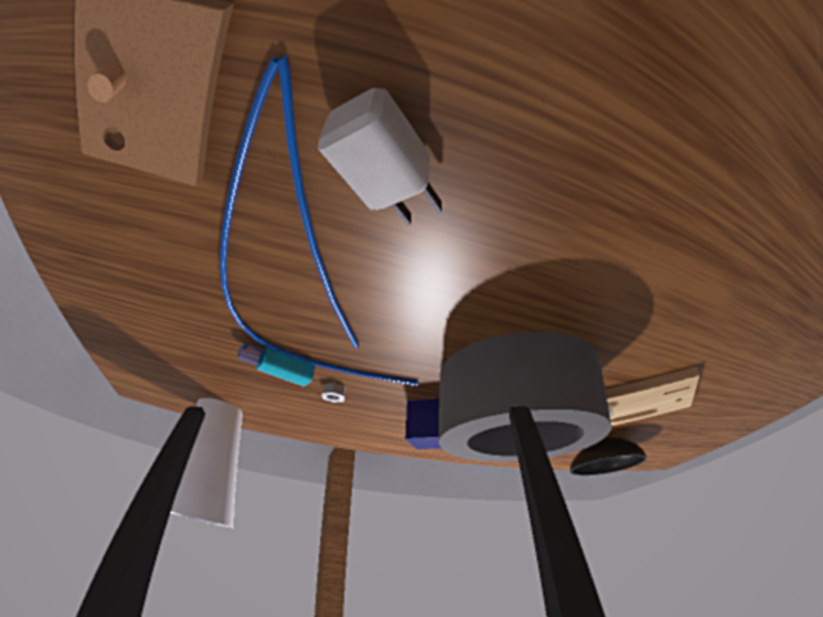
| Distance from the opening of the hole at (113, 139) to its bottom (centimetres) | 0.4 |
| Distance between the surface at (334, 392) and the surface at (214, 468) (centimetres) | 14.0 |
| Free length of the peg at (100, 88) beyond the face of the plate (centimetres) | 0.9 |
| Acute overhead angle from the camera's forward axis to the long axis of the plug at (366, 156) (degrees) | 32 |
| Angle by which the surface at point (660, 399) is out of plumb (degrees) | 89 |
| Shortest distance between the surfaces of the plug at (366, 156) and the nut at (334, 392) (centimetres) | 18.0 |
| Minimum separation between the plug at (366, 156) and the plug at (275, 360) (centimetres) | 15.1 |
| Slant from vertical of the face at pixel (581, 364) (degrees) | 0 |
